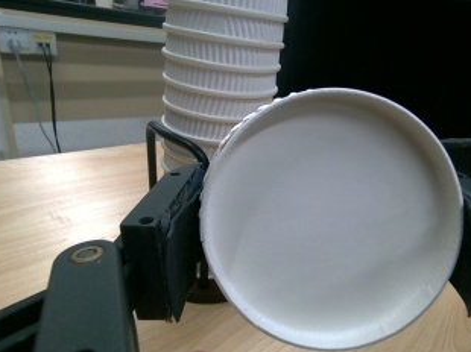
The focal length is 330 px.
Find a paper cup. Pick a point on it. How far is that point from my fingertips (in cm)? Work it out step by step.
Where the fingertips would meet: at (306, 204), depth ~ 11.4 cm
Paper cup: at (330, 211), depth ~ 9.0 cm
Forward = object depth - fingertip depth = 9.0 - 11.4 = -2.4 cm
Right of the fingertips ~ 0.5 cm
Down from the fingertips ~ 0.1 cm
Distance = sqrt(forward**2 + right**2 + down**2) = sqrt((-2.4)**2 + 0.5**2 + 0.1**2) = 2.5 cm
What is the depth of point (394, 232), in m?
0.09
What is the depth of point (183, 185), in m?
0.09
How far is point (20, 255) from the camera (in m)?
0.27
